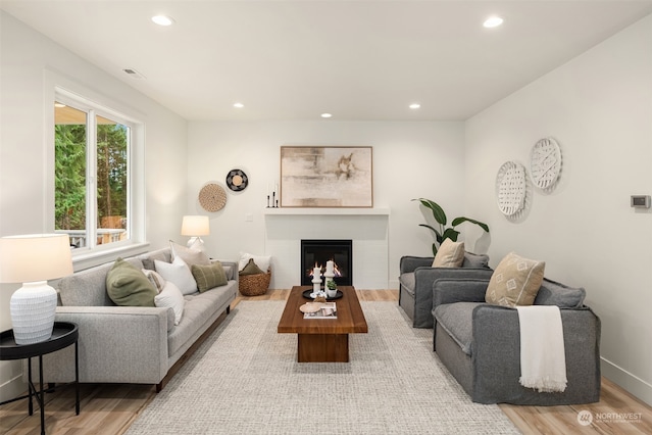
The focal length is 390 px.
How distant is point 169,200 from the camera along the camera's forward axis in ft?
17.2

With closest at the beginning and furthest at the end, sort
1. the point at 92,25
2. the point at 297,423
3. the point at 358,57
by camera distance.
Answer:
1. the point at 297,423
2. the point at 92,25
3. the point at 358,57

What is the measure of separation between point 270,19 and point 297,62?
0.78 m

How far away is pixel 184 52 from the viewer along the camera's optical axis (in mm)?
3153

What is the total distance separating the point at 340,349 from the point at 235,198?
338cm

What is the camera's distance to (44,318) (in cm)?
228

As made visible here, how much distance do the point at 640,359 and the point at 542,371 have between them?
0.83 metres

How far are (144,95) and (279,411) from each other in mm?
3773

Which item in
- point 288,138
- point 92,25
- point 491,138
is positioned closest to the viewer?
point 92,25

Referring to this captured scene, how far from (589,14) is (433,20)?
100 centimetres

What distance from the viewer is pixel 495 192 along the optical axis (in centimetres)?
478

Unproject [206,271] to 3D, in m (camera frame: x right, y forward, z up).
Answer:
(-1.27, 4.10, -0.57)

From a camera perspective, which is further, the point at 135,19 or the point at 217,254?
the point at 217,254

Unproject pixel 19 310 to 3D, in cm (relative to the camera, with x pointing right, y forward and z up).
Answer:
(-175, 221, -53)

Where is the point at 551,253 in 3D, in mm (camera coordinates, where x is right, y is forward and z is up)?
(2101, 3597, -338)

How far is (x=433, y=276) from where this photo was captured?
395cm

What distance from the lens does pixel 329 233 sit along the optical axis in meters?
5.85

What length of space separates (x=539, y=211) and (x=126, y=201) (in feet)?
14.5

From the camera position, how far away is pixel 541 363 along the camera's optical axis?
2.43 m

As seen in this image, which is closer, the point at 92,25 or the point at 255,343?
the point at 92,25

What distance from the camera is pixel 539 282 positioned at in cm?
283

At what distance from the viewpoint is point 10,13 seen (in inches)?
101

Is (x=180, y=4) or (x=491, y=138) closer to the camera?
(x=180, y=4)
